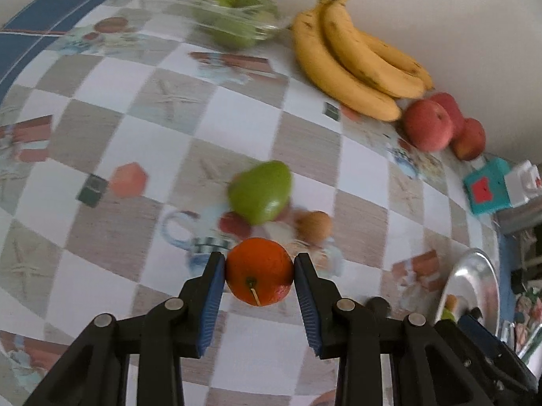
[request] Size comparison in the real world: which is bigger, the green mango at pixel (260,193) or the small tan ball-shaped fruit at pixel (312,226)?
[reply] The green mango.
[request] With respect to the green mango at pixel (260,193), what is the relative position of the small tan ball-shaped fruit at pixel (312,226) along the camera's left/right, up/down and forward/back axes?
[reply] Right: 3.9 cm, down: 2.4 cm and forward: 1.7 cm.
